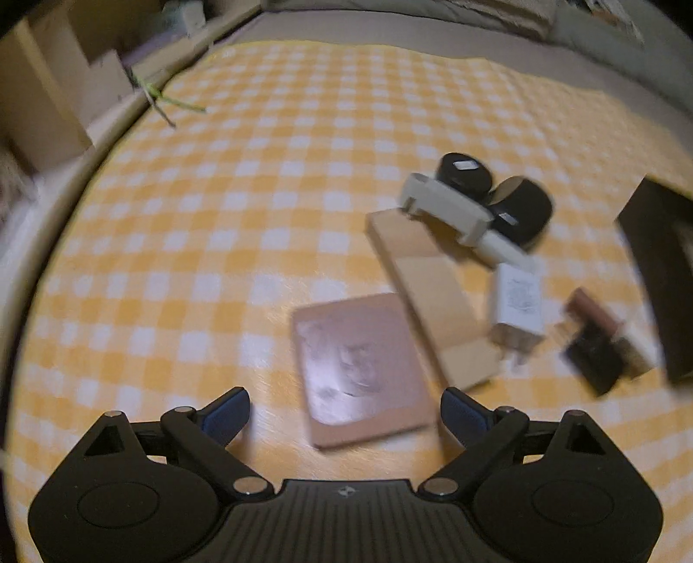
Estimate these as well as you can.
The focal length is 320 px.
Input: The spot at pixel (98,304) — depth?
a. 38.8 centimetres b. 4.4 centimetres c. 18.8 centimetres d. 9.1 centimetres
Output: c
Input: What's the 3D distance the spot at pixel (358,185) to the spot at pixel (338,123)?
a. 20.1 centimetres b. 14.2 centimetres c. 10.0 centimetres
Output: c
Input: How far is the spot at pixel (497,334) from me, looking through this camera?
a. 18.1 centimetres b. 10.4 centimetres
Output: a
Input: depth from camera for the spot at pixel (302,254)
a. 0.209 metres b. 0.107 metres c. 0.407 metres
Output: a
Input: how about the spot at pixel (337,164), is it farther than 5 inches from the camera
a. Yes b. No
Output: a
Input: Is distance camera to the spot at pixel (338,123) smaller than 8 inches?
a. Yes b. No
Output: b
